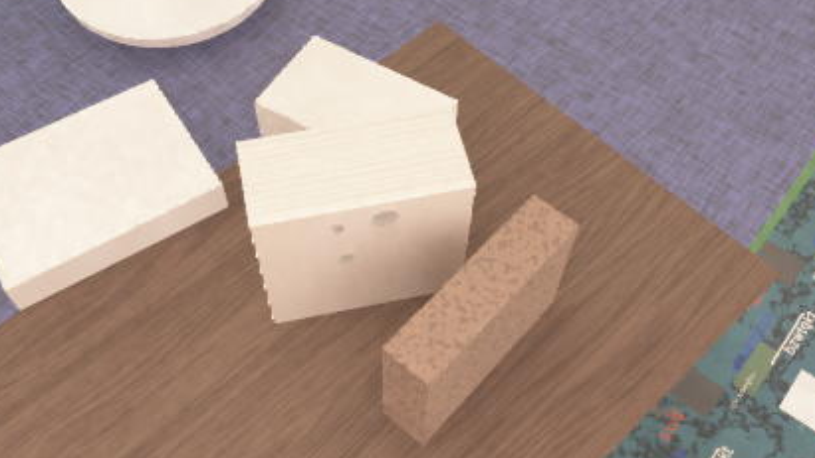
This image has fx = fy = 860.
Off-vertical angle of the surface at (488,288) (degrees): 90
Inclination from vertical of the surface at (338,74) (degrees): 90
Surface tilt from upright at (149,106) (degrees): 90
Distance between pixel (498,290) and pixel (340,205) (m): 0.08
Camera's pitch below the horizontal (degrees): 58
